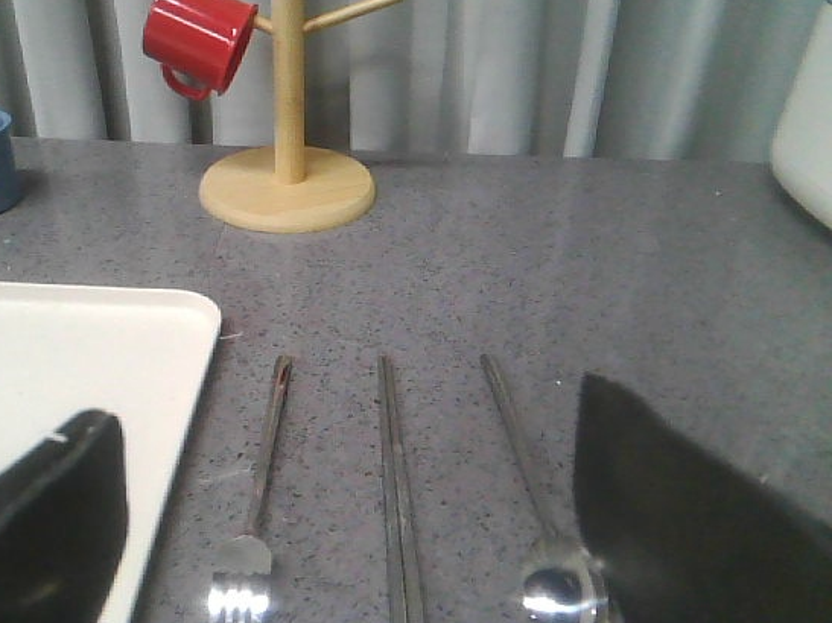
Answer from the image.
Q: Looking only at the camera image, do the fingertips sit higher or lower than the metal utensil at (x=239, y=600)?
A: Higher
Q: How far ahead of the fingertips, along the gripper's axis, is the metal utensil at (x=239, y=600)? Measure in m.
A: About 0.141 m
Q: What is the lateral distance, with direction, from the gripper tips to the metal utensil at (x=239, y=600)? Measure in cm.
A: 4.5 cm to the left
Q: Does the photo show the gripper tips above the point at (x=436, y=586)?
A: Yes
